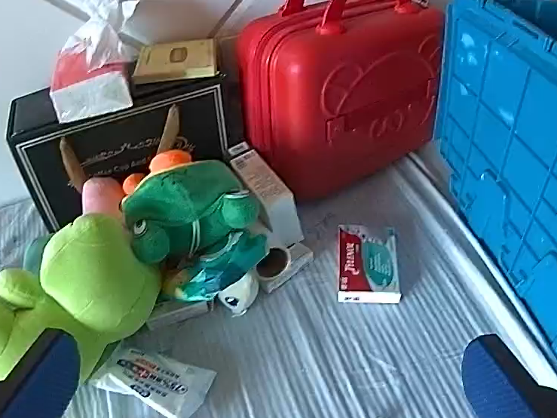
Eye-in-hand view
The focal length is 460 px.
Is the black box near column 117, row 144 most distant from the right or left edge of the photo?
right

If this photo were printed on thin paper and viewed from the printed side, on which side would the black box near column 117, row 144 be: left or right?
left

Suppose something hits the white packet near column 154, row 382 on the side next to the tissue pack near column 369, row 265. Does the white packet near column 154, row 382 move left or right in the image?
left

